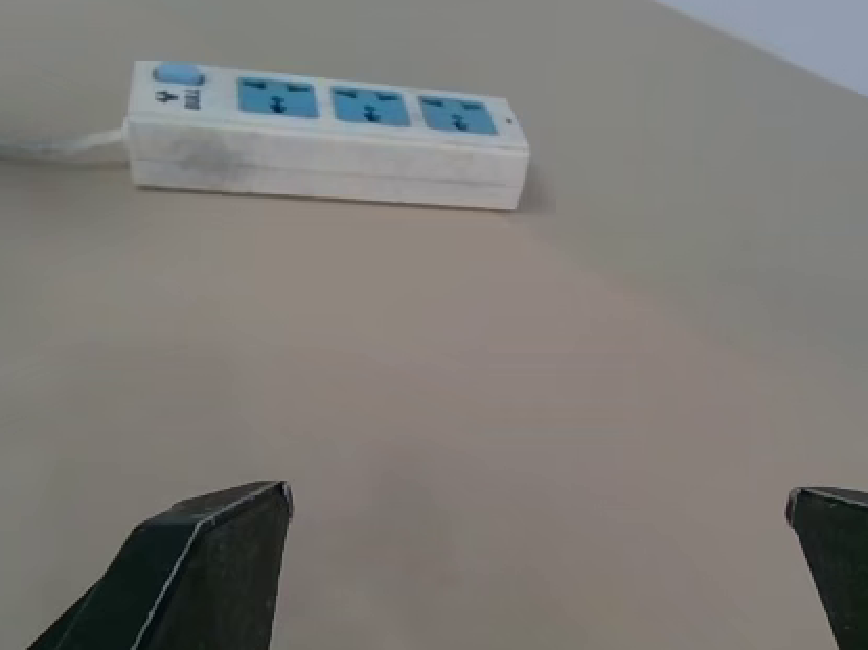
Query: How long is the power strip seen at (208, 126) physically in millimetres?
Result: Approximately 172mm.
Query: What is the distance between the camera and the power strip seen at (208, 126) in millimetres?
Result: Approximately 341mm.
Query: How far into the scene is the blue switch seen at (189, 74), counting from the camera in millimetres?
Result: Approximately 359mm.
